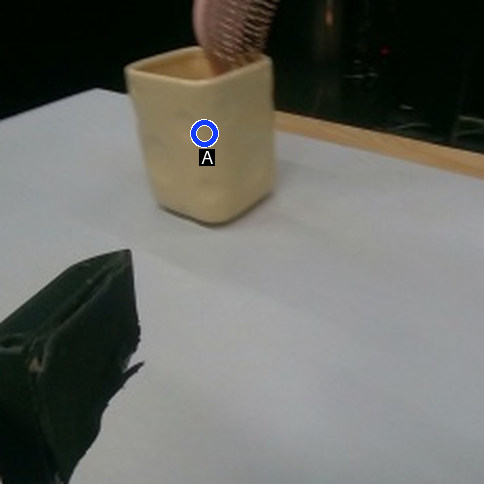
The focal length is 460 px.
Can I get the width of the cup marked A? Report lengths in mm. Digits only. 101
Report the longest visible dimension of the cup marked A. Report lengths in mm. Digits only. 142
